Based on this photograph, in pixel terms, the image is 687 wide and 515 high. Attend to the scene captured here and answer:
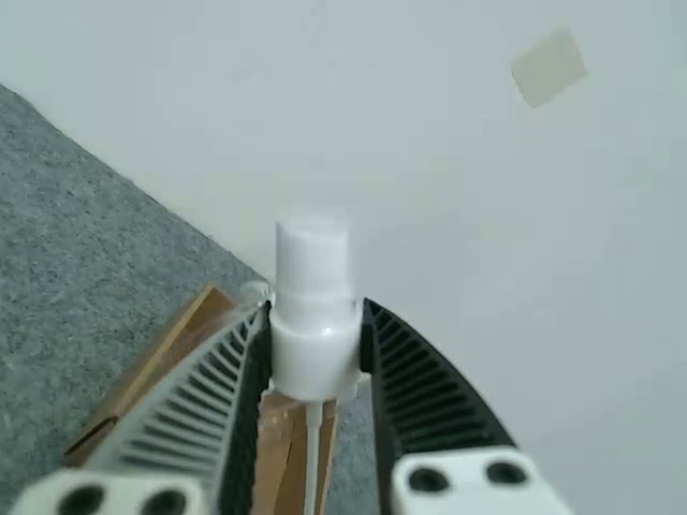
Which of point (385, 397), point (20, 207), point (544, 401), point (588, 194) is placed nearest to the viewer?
point (385, 397)

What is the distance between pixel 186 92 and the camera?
455 mm

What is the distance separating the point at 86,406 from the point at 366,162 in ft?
1.070

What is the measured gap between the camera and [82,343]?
13.51 inches

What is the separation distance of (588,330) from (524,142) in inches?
11.78

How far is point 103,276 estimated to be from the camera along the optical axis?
0.396 meters

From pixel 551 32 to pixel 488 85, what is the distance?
0.218ft

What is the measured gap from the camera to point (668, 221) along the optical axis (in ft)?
1.846

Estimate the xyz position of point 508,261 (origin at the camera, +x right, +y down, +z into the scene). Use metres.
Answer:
(0.207, 0.006, 0.576)

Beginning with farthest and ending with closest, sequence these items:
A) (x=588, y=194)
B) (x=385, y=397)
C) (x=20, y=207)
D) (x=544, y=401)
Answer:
(x=544, y=401) → (x=588, y=194) → (x=20, y=207) → (x=385, y=397)

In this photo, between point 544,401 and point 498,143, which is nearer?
point 498,143

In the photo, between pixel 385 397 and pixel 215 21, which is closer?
pixel 385 397

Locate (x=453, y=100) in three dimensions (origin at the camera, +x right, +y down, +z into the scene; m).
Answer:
(0.114, -0.147, 0.461)

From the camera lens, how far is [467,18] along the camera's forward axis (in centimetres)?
42.1

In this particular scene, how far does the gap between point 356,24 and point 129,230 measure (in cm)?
27.3

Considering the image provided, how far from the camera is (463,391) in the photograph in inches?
3.65

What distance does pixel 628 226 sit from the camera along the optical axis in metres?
0.560

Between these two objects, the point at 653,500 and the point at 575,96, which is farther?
the point at 653,500

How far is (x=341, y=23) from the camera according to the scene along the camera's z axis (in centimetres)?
41.8

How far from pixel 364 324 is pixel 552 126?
444 mm

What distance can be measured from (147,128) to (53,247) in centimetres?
15.9

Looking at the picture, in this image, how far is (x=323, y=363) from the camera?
123 millimetres

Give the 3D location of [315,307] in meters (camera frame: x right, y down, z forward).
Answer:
(-0.004, 0.013, 0.119)
